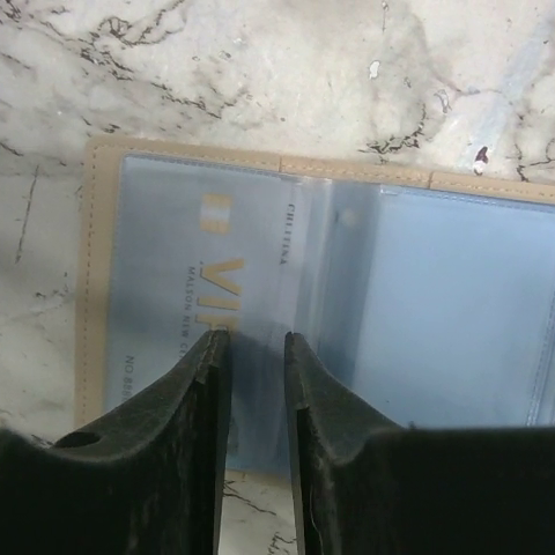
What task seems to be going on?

The gripper seems to be reaching for the card in the open holder.

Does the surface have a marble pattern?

Yes, it has dark veins.

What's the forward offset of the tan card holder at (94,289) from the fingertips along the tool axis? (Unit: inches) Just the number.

0.8

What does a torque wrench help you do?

It helps you tighten a bolt to a set amount of torque.

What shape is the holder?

It is a flat rectangle with rounded corners.

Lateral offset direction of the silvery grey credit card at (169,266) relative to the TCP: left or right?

left

